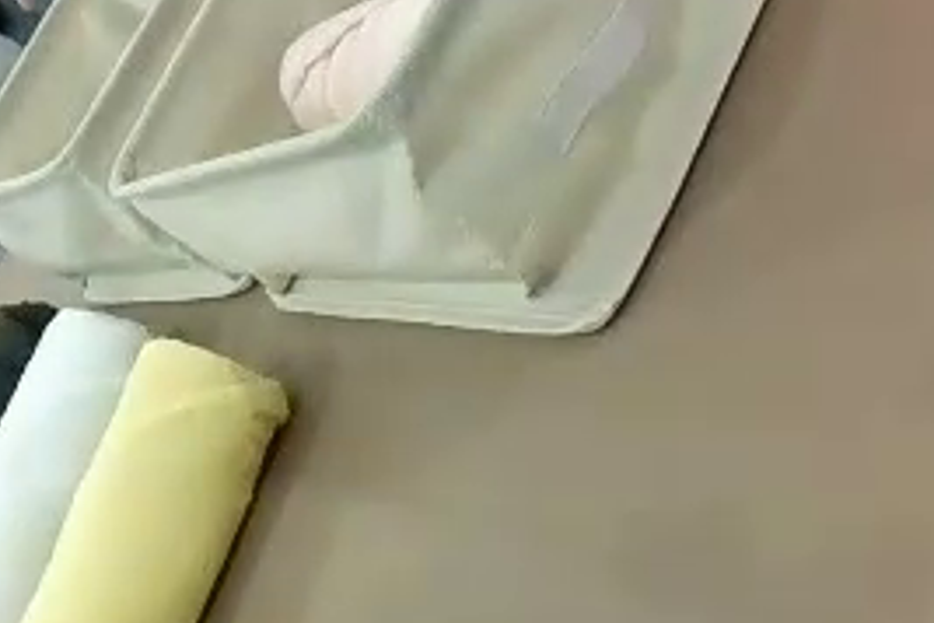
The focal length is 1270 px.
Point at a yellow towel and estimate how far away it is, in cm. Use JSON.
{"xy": [162, 498], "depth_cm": 57.8}
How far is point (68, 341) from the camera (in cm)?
72.2
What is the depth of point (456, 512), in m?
0.491
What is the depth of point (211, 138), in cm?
65.9
